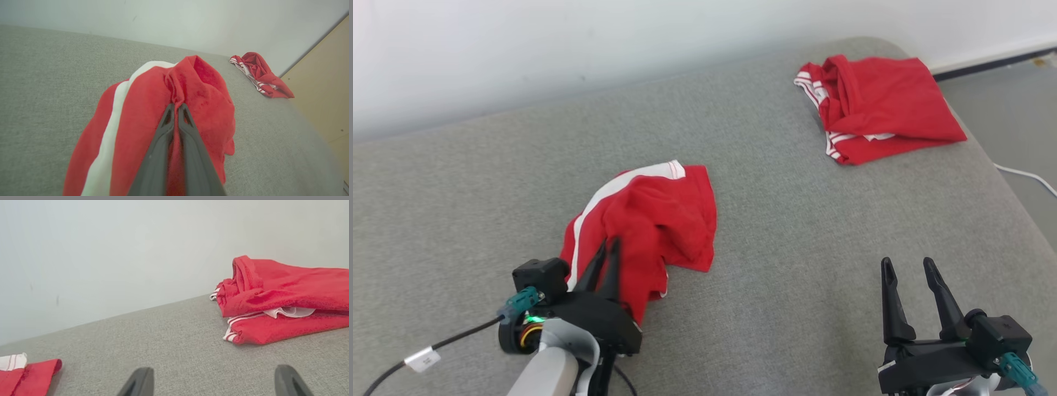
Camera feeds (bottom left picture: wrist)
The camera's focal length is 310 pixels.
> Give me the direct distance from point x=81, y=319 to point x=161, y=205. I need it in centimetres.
27.0 cm
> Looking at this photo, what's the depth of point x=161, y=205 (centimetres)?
58.5 cm
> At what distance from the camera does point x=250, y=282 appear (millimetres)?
347 mm
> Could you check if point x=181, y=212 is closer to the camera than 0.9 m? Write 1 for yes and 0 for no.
1
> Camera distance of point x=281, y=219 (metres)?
0.613 m
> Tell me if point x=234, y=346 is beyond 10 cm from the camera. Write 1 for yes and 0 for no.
1
